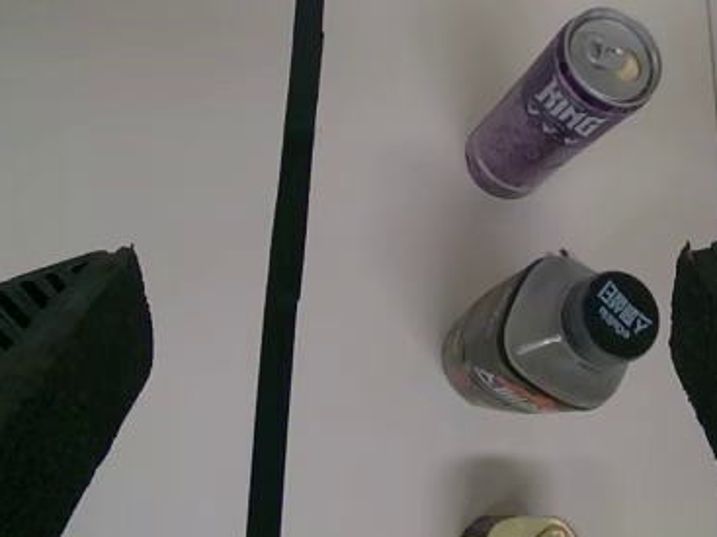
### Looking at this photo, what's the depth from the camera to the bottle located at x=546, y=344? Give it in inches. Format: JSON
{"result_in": 13.8}

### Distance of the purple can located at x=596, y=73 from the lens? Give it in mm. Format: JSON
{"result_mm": 378}

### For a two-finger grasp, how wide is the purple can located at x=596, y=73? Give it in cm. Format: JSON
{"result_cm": 5.0}

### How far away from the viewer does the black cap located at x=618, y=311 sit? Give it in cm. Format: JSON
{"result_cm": 32.9}

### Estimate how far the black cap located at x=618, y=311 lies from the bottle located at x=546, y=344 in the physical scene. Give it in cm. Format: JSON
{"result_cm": 4.0}

